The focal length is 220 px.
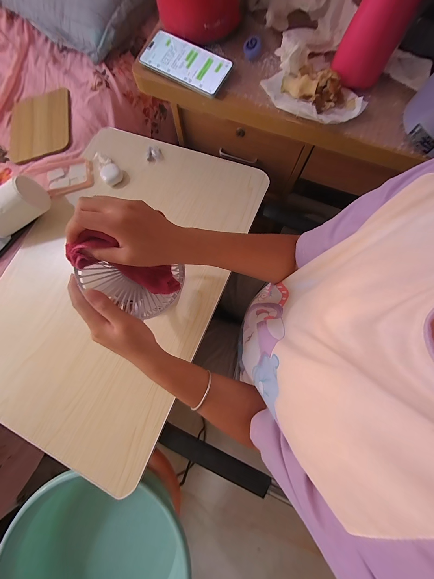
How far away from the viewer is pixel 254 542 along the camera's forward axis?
0.907 metres

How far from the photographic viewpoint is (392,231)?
232 mm

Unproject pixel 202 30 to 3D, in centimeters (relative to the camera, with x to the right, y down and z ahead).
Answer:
(-2.6, -47.0, 40.3)

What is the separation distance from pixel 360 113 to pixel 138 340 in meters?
0.505

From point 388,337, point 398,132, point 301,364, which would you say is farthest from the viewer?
point 398,132

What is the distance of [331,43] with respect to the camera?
39.5cm

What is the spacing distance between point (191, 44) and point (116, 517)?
3.304 ft

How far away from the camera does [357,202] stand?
293mm

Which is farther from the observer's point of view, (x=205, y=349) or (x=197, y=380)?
(x=205, y=349)

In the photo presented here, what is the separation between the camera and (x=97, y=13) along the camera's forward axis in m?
0.546

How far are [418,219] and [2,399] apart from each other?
69.7 cm

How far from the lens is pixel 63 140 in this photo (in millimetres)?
559

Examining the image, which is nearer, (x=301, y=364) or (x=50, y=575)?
(x=301, y=364)

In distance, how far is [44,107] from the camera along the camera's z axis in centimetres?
57.7

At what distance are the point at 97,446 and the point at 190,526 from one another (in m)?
0.827

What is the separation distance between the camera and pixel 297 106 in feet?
1.167

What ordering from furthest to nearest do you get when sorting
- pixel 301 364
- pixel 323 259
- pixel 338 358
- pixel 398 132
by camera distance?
pixel 398 132
pixel 323 259
pixel 301 364
pixel 338 358

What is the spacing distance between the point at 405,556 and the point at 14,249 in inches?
29.45

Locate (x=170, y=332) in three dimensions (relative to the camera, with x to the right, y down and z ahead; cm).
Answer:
(-9.0, 8.4, 43.3)

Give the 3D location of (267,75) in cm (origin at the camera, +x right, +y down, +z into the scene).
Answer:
(8.9, -37.8, 39.3)

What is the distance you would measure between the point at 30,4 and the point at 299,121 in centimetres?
82.7

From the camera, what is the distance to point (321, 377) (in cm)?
23.2

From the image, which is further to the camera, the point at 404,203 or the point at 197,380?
the point at 197,380
